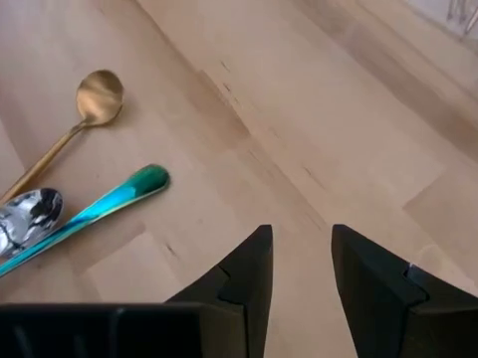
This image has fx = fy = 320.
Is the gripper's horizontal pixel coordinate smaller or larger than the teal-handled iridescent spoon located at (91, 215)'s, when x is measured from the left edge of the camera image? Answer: Larger.
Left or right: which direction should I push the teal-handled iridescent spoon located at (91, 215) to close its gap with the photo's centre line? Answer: Right.
